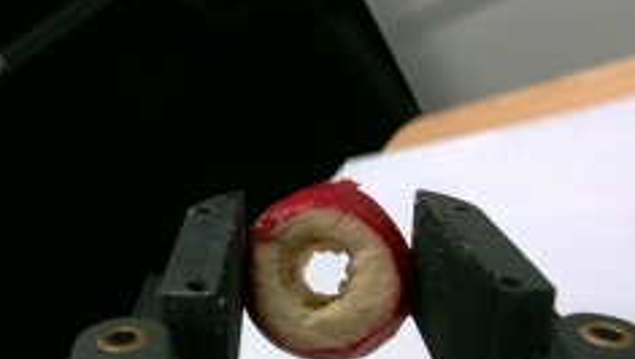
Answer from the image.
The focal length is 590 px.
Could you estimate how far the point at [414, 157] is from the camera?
53.4 centimetres
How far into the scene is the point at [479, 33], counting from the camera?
161.6 centimetres
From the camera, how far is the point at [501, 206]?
38.5 centimetres
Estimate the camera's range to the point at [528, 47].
156.3 centimetres
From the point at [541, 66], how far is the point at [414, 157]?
117.9 centimetres
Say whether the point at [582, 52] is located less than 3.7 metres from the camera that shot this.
Yep
